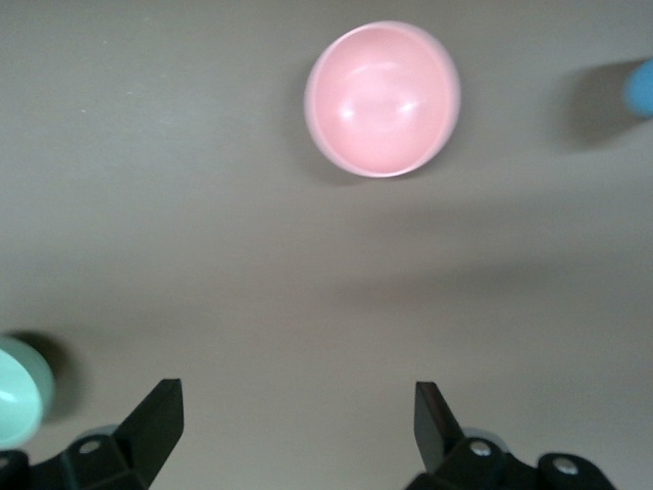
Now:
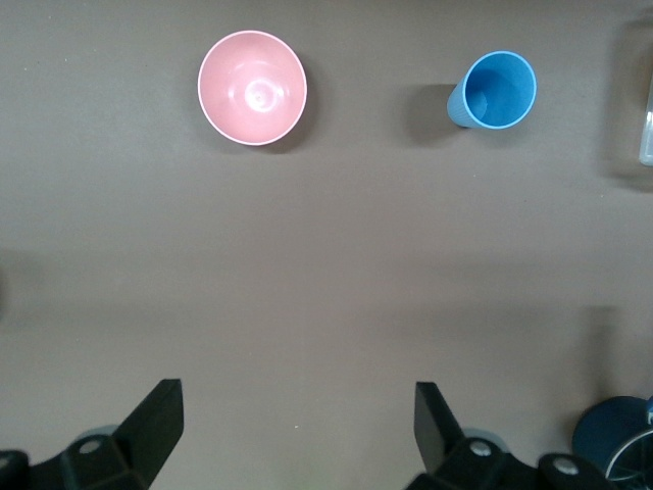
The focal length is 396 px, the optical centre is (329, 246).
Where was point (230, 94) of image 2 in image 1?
[341, 111]
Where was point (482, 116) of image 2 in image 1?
out of view
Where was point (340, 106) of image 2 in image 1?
[481, 109]
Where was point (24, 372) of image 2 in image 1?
hidden
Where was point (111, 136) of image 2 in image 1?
[192, 180]
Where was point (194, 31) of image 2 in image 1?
[285, 34]
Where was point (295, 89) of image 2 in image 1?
[431, 96]
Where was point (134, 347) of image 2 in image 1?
[241, 426]
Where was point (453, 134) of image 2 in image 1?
[630, 129]
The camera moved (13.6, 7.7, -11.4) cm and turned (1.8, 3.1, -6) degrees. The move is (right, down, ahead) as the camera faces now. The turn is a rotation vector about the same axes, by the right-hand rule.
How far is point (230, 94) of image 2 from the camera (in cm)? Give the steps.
Match in image 1: (341, 111)
Lens distortion: small
With the camera's turn undone = (341, 111) rotated by (-1.8, -3.1, 6) degrees = (333, 126)
Shift in x = 333 - 230 = 103 px
Pixels from centre = 333 - 329 = 4 px
Depth = (focal length · move right - pixels from centre · move ahead) / shift = (396 · 13.6 - 4 · (-11.4)) / 103 = (5385.6 - (-45.6)) / 103 = 5431.2 / 103 = 52.7 cm
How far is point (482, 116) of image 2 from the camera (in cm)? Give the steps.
Match in image 1: out of view, so can't triangulate
Estimated depth ≈ 53.8 cm
